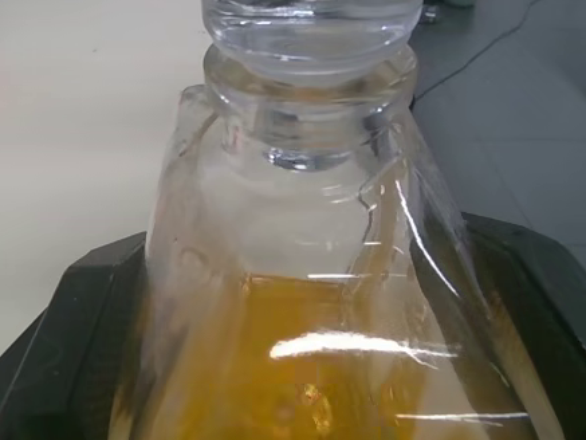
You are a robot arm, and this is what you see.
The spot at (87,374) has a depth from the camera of 62mm.
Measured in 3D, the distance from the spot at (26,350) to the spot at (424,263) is 54mm.
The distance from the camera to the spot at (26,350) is 63mm.
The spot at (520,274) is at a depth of 74mm.
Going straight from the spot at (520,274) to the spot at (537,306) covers 5mm.
